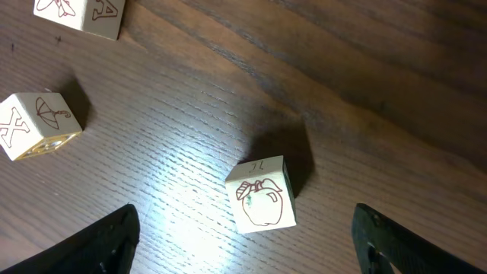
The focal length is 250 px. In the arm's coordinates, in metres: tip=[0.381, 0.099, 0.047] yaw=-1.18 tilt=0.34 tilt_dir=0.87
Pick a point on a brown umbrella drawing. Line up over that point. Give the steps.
Brown umbrella drawing: at (46, 113)
Where the gripper would land: (250, 198)
Offset right in the image ~ -0.126 m
Offset up in the image ~ 0.041 m
Image right, in the arm's axes = (cos(yaw), sin(yaw)) = (cos(-1.18), sin(-1.18)) = (0.381, -0.925)
Image up, in the arm's axes = (-sin(yaw), cos(yaw)) = (0.925, 0.381)
Move = offset right * image right + offset up * image up = -0.126 * (0.381, -0.925) + 0.041 * (0.925, 0.381) = (-0.010, 0.132) m
Goal = tip + move = (0.381, 0.099) + (-0.010, 0.132) = (0.371, 0.231) m
Length of the move = sqrt((-0.010)**2 + 0.132**2) = 0.132 m
Lined up already (within 0.02 m)? 0.132 >= 0.02, so no
